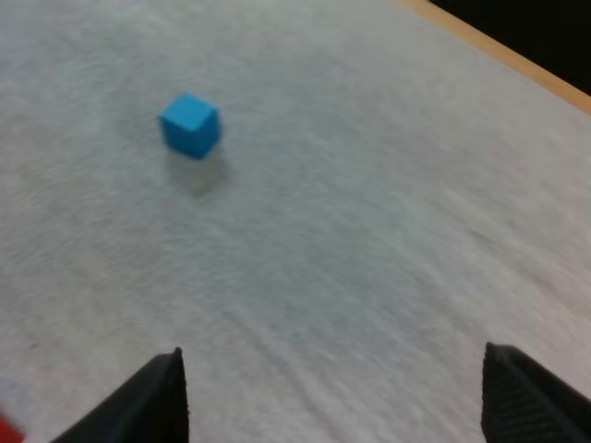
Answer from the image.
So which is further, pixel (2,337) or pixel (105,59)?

Pixel (105,59).

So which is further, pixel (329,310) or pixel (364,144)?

Pixel (364,144).

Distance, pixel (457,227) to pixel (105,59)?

411 millimetres.

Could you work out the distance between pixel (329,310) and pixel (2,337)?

256 millimetres.

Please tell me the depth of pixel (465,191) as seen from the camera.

556 millimetres.

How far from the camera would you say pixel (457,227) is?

530 millimetres.

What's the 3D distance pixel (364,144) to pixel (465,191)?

112 millimetres.

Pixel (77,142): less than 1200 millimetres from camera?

Yes.

